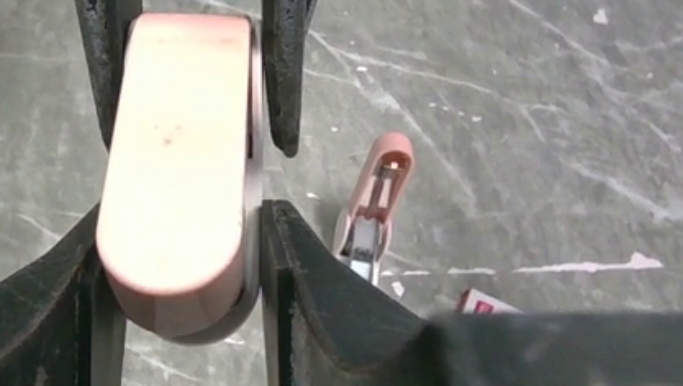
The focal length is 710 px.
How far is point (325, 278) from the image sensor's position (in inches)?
3.87

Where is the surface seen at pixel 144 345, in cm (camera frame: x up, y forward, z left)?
(-8.5, 39.3, 11.0)

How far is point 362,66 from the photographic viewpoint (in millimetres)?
479

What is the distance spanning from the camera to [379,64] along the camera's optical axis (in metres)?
0.482

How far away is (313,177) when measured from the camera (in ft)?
1.467

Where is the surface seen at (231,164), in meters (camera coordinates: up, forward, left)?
(0.005, 0.120, 0.019)

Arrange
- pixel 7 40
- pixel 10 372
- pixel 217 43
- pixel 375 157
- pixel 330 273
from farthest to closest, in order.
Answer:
pixel 7 40 > pixel 375 157 > pixel 217 43 > pixel 330 273 > pixel 10 372

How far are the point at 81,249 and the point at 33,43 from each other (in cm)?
36.5

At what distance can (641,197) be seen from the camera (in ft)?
1.655

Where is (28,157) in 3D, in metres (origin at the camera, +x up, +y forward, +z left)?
(0.020, 0.403, 0.187)

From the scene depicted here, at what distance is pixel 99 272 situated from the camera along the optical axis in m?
0.115

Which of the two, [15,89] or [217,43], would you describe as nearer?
[217,43]

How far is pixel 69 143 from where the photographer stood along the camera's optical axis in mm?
412

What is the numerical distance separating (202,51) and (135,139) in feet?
0.073

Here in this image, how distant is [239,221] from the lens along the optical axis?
0.379 feet

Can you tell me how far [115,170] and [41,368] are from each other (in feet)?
0.138

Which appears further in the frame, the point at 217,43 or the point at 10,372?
the point at 217,43

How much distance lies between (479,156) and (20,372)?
428 mm

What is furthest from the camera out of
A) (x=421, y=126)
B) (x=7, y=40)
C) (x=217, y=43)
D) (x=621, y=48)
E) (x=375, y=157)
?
(x=621, y=48)

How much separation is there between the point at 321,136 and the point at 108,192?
13.53 inches

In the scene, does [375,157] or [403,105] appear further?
[403,105]

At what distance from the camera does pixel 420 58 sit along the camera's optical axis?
492 mm

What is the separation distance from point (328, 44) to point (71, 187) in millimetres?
193
